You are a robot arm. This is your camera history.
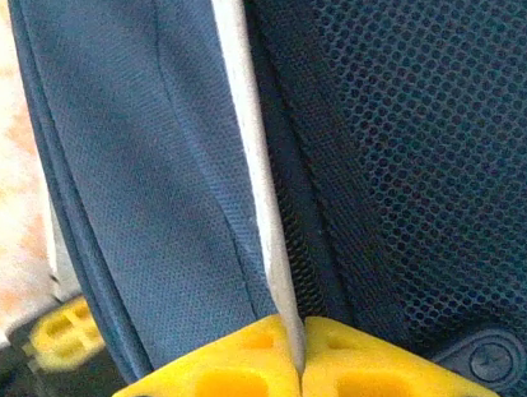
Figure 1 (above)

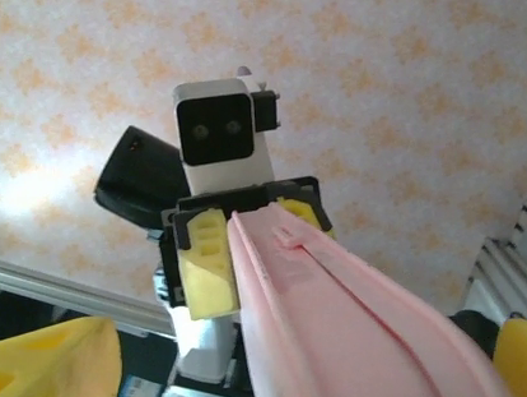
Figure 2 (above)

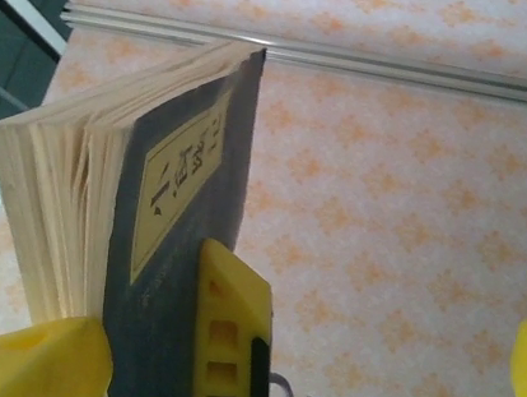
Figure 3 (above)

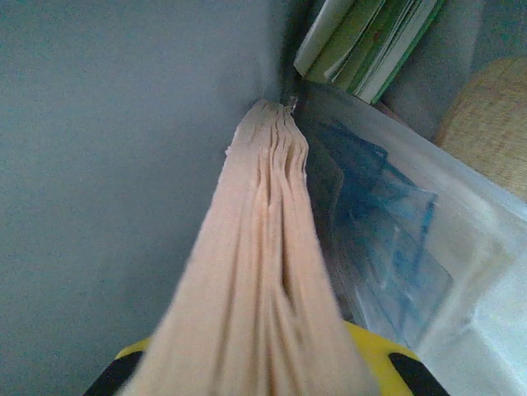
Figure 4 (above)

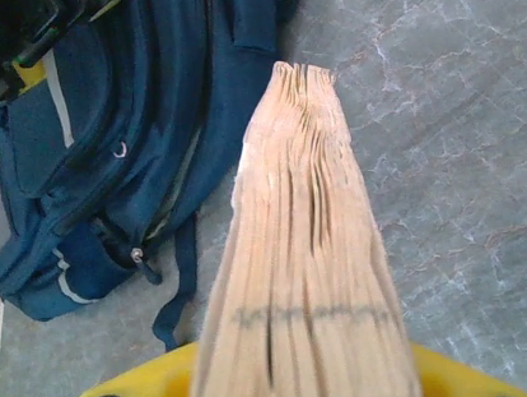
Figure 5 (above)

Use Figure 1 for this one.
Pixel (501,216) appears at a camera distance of 9.6 centimetres.
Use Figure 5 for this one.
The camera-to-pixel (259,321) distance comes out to 6.6 centimetres.
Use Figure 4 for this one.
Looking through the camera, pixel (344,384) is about 5.7 centimetres away.
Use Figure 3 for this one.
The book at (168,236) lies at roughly 13.4 centimetres from the camera.
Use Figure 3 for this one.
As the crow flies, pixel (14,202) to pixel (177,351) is 7.3 centimetres.
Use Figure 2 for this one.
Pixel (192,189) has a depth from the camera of 28.7 centimetres.
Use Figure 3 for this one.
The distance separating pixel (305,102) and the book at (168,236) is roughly 70.8 centimetres.
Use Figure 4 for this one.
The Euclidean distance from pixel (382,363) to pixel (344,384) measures 0.8 centimetres.
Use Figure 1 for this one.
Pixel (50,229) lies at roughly 61.6 centimetres from the camera.
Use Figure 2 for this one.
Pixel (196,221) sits 25.8 centimetres from the camera.
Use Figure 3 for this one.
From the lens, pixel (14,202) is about 10.1 centimetres away.
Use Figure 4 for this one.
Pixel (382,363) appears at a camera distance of 6.0 centimetres.
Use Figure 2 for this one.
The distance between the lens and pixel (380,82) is 73.1 centimetres.
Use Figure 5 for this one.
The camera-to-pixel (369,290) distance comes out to 6.8 centimetres.
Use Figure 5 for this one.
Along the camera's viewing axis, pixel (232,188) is 44.2 centimetres out.
